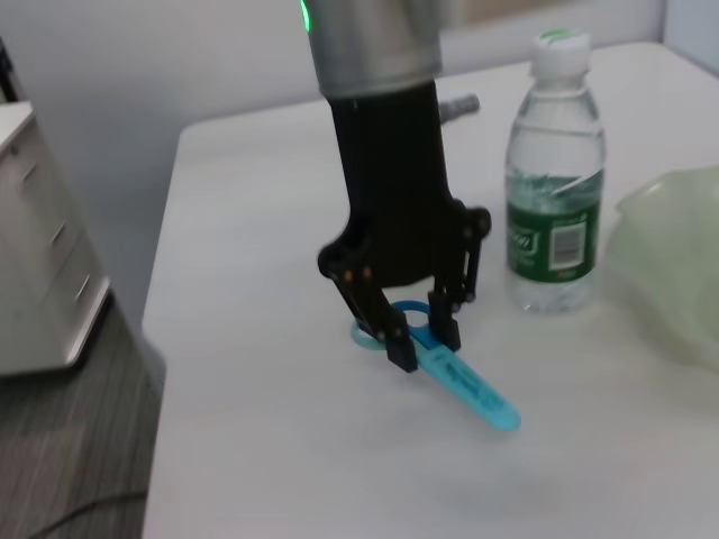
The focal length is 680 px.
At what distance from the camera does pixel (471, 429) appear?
It's about 0.396m away.

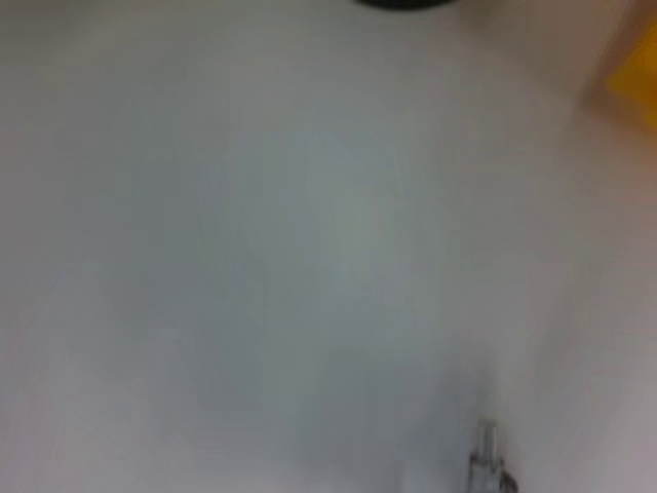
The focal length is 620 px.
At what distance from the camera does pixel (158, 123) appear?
It's about 0.218m away.

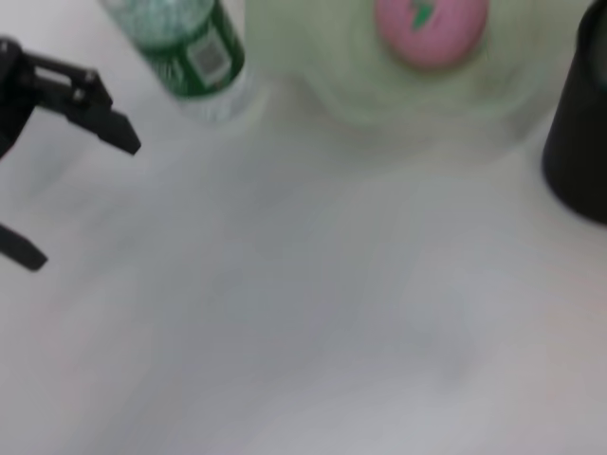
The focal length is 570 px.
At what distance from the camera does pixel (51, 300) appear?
It's about 0.357m away.

